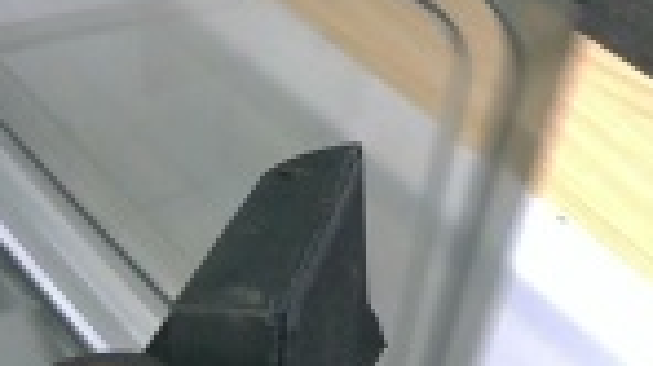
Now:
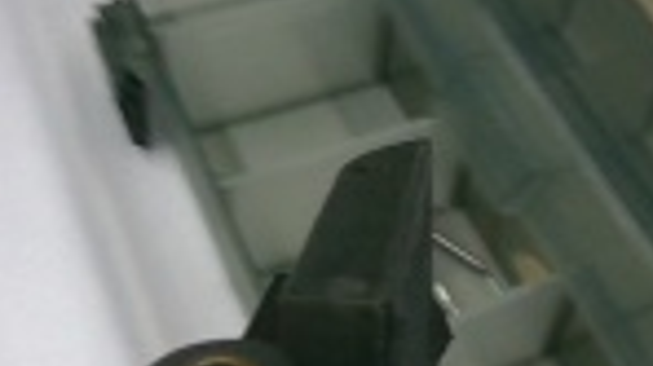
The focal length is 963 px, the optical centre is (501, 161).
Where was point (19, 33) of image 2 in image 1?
out of view
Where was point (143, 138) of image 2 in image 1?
out of view
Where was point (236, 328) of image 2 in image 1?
out of view
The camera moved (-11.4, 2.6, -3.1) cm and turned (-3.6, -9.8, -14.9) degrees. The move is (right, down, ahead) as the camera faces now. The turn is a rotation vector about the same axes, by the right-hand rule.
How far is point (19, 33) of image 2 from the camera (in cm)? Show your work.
In image 1: out of view, so can't triangulate
Estimated depth ≈ 27.2 cm
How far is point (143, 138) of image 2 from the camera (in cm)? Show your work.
In image 1: out of view, so can't triangulate
Estimated depth ≈ 24.9 cm
